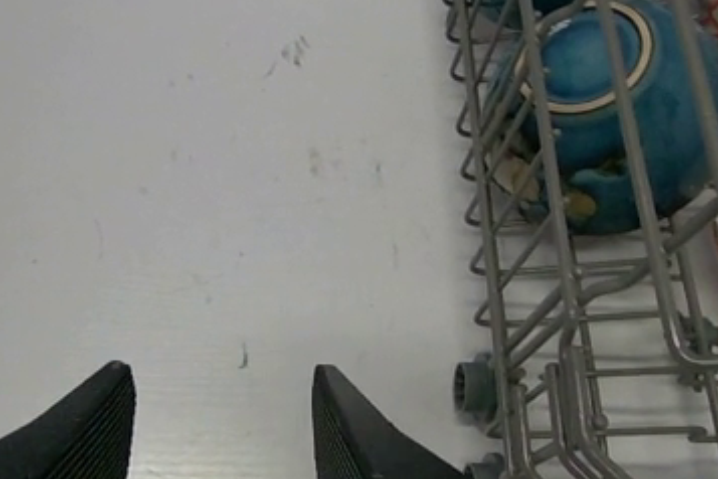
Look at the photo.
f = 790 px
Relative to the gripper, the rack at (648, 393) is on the right.
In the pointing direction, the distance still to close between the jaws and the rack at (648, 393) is 0.142 meters.
